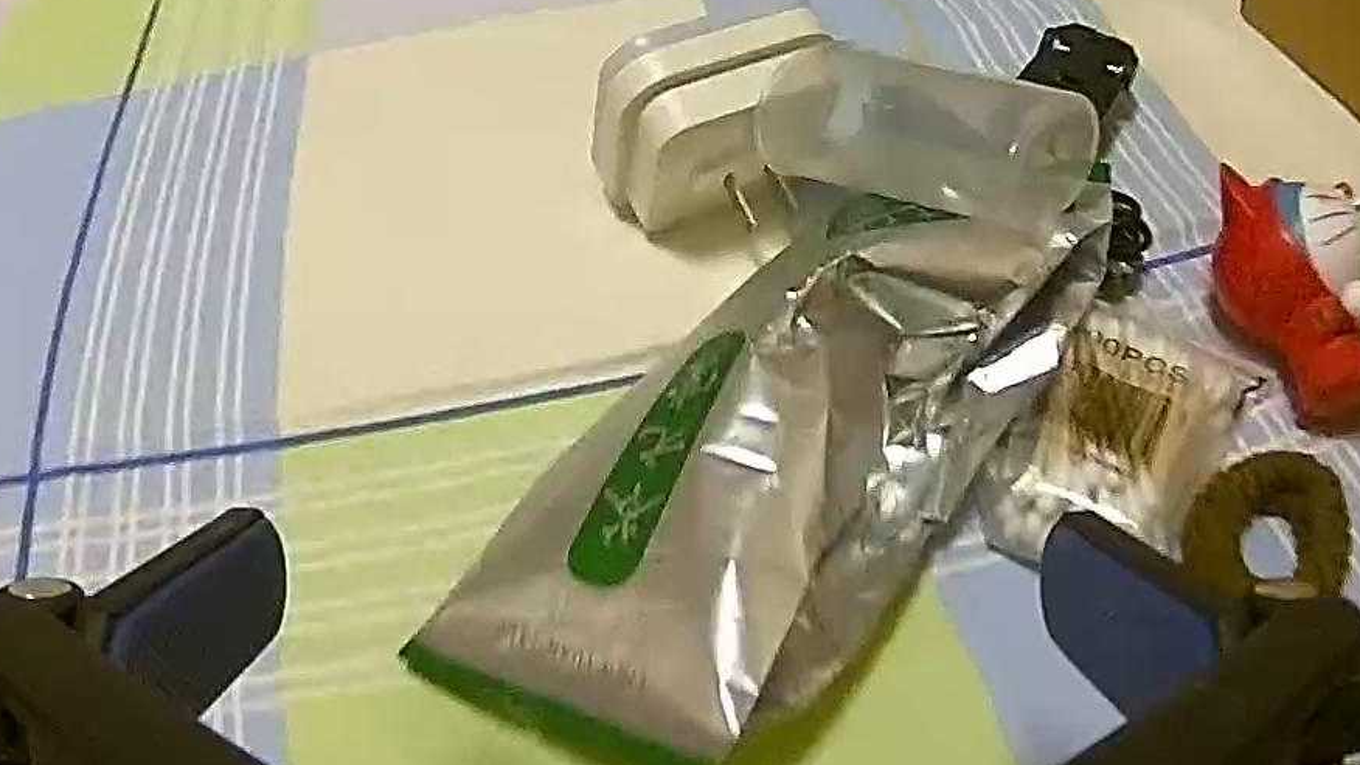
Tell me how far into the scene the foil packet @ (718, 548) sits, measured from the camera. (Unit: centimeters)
21.4 cm

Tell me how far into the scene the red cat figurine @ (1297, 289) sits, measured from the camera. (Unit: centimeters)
26.0 cm

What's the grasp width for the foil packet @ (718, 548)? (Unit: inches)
2.8 in

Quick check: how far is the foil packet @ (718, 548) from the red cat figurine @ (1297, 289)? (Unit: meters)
0.162 m

